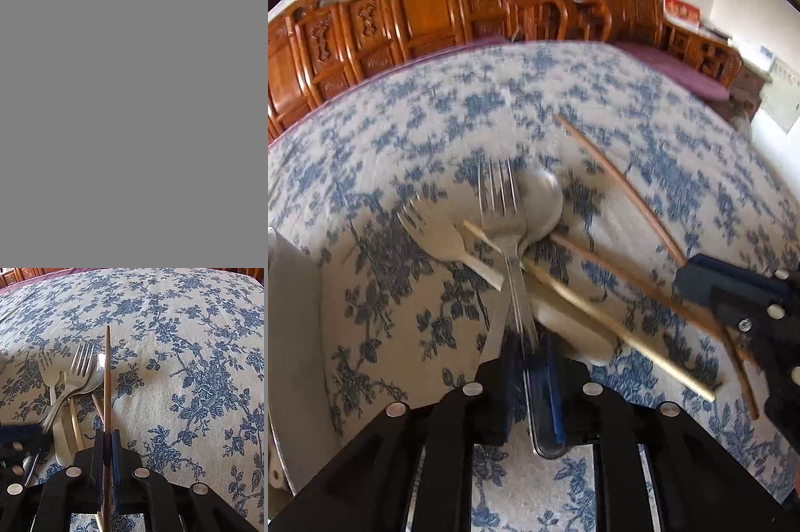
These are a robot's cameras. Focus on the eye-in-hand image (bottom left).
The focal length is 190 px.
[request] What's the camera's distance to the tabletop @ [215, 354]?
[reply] 0.218 meters
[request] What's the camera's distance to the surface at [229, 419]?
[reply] 0.168 meters
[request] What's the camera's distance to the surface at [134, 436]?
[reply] 0.169 meters
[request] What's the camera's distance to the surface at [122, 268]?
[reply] 0.471 meters
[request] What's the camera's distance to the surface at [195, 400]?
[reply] 0.185 meters
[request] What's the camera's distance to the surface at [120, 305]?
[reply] 0.317 meters
